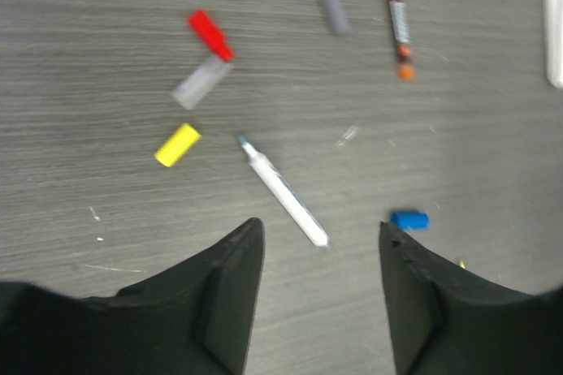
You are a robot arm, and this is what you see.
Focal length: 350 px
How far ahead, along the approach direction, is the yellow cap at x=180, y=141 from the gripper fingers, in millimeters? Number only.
87
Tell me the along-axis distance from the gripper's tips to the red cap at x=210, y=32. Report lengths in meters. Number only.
0.135
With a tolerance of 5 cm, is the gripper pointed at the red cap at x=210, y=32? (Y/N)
N
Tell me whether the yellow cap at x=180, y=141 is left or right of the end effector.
left
